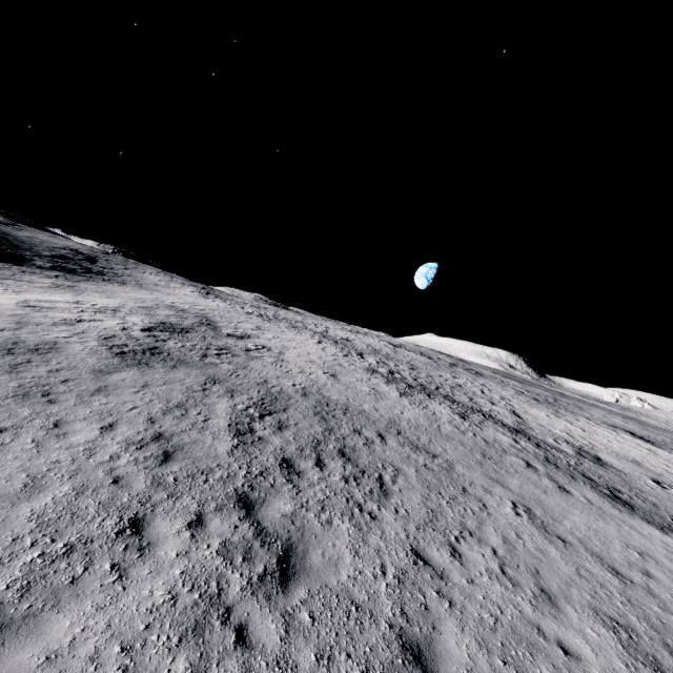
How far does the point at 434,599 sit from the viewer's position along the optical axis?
642cm

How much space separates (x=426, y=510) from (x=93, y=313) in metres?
21.8

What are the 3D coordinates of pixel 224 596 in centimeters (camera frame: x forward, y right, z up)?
(536, -178, -414)

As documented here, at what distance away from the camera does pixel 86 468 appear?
7188 millimetres

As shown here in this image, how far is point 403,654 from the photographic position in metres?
5.25

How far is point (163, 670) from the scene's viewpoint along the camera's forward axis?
13.9ft

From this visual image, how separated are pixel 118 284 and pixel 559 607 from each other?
48830 mm

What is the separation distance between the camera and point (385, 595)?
6.20 m

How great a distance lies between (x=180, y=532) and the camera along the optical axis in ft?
20.6

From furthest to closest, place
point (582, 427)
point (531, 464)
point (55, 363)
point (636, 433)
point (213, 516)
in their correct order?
point (636, 433) > point (582, 427) > point (531, 464) > point (55, 363) > point (213, 516)

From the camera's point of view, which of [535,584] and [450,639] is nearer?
[450,639]

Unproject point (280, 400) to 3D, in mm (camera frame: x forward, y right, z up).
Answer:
(14219, -2377, -2688)

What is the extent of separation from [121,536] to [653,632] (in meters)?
10.8

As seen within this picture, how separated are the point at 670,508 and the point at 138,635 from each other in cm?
1914

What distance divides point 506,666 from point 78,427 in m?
10.2

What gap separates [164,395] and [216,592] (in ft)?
25.0

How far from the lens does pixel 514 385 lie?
4731cm

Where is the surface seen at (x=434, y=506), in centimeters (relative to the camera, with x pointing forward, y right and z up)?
(952, 278, -480)

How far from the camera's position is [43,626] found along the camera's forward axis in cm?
433

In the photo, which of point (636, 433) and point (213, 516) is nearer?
point (213, 516)

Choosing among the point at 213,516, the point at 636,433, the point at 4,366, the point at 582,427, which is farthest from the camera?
the point at 636,433

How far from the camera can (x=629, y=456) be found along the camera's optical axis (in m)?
20.6

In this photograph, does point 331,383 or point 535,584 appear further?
point 331,383
